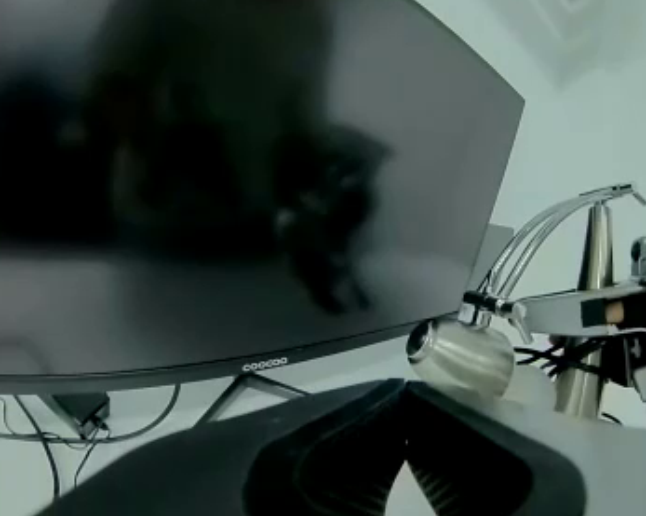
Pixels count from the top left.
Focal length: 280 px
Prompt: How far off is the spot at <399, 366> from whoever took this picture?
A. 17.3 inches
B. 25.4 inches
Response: A.

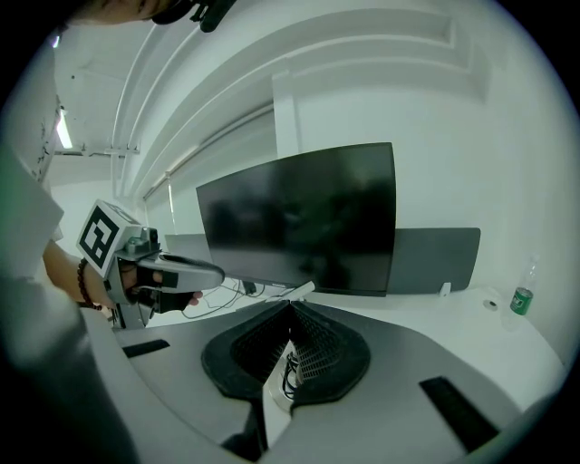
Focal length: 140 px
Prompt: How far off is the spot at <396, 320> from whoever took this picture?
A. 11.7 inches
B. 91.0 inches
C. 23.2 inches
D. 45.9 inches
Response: A.

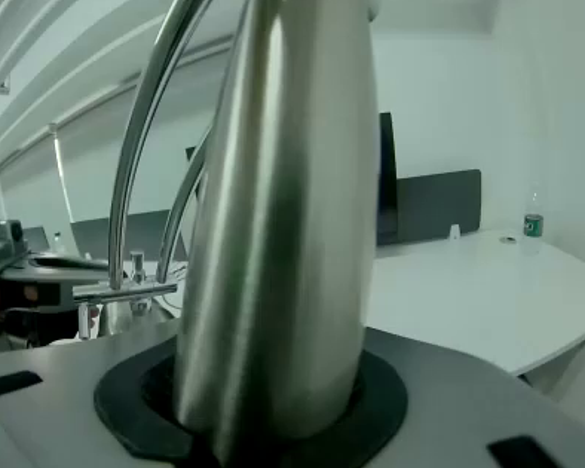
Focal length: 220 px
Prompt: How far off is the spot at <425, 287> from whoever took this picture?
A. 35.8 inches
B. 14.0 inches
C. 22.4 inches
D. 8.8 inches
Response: C.

